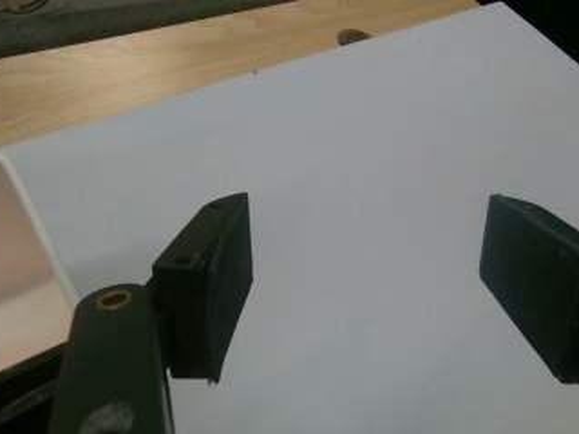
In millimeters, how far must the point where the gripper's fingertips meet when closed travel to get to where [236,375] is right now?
142

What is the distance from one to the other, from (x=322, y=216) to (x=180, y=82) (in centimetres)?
17.7

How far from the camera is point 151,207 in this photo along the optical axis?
0.844ft

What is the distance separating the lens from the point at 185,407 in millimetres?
203

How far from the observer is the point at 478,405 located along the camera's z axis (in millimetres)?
224

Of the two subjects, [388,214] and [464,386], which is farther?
[388,214]

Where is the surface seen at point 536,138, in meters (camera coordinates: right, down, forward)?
(0.243, -0.078, 0.364)

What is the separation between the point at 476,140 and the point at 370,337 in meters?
0.22

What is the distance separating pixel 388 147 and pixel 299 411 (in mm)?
210

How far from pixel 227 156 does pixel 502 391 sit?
23.9 centimetres

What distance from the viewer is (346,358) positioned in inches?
8.92

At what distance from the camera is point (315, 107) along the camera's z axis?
32.8cm

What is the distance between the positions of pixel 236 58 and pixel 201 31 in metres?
0.05

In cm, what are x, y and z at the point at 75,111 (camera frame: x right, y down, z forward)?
(-15.9, -7.9, 30.8)

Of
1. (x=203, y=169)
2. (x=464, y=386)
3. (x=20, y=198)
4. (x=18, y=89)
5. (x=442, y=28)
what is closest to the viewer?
(x=20, y=198)

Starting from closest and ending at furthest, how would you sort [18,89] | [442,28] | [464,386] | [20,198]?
1. [20,198]
2. [464,386]
3. [18,89]
4. [442,28]

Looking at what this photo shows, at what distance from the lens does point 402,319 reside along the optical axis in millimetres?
245

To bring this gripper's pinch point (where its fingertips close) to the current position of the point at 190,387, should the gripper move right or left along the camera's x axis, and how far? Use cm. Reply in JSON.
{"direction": "left", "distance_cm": 7.1}

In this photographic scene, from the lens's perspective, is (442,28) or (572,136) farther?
(442,28)

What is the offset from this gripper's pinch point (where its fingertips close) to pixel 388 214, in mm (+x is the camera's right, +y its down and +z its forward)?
(52, -4, 175)

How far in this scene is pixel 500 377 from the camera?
23.5 cm

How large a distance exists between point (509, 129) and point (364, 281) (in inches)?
9.29

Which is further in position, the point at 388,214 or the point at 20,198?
the point at 388,214

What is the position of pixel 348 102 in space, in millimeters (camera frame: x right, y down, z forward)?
(52, -100, 338)

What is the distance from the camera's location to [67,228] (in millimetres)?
242

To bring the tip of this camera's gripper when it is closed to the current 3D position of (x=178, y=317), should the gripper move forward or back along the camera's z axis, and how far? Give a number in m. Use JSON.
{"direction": "back", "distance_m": 0.034}

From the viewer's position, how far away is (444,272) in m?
0.27
